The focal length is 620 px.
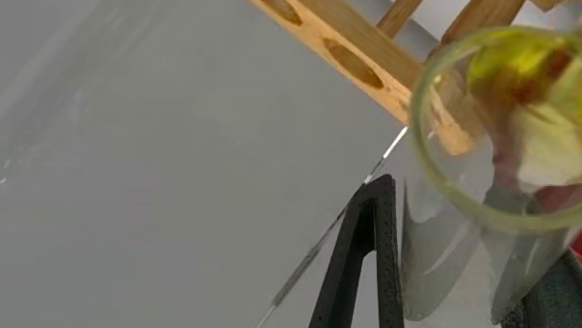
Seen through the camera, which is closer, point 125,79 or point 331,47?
point 331,47

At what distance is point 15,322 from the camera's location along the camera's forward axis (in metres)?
0.40

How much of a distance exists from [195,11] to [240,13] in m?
0.03

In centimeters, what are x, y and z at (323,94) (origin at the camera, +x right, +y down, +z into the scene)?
(2.2, -4.3, 40.0)

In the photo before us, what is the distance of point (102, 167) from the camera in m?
0.40

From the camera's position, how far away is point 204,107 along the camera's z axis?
0.40 m

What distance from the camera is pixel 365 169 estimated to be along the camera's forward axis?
1.309 ft

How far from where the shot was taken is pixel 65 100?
39.9 centimetres

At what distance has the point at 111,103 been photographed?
0.40m

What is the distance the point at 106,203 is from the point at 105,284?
5.0 cm

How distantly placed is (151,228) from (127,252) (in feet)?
0.07

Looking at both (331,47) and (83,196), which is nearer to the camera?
(331,47)

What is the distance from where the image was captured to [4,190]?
15.67 inches

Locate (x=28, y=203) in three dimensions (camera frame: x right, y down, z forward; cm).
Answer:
(-15.3, 2.5, 39.8)

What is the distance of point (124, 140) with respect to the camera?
1.308ft

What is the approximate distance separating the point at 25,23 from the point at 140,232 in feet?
0.45
